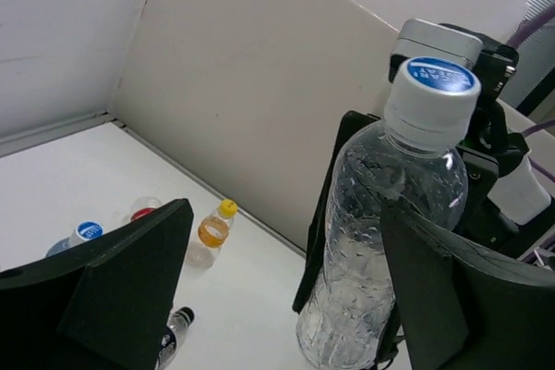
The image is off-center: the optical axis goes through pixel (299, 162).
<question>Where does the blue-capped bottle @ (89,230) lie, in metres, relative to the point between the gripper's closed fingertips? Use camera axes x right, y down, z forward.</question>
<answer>[-0.219, 0.055, 0.237]</answer>
